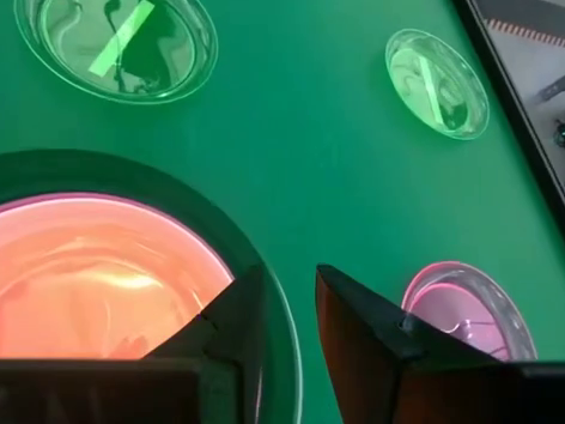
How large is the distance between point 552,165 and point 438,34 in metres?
0.224

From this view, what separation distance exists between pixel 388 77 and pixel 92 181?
351 mm

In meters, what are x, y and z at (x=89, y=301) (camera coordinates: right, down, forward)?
(-0.105, 0.049, 0.203)

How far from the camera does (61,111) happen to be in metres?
0.263

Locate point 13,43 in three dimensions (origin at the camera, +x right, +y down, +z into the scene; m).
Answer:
(-0.194, -0.122, 0.264)

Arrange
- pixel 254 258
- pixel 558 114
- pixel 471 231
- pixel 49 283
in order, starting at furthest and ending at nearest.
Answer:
1. pixel 558 114
2. pixel 471 231
3. pixel 254 258
4. pixel 49 283

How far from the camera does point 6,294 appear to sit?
0.602ft

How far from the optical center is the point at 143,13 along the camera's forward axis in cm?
32.7

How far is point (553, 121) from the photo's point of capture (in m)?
2.424

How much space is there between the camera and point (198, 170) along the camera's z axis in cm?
29.6

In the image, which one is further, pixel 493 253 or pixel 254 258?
pixel 493 253

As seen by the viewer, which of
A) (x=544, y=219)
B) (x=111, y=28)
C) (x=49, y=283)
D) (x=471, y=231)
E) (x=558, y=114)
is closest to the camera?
(x=49, y=283)

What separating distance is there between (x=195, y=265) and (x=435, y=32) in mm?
484

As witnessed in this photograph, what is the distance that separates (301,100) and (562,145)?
255.8 cm

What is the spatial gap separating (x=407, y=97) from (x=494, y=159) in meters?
0.136

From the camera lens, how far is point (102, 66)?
0.291m

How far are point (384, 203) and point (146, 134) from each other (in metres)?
0.223

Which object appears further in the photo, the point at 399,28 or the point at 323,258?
the point at 399,28

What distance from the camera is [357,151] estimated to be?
38.4 centimetres

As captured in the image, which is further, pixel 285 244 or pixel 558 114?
pixel 558 114

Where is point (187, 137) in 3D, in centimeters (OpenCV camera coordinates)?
(-7.6, -5.9, 30.3)

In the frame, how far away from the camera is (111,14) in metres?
0.312

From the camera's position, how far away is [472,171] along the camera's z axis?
45.7 cm
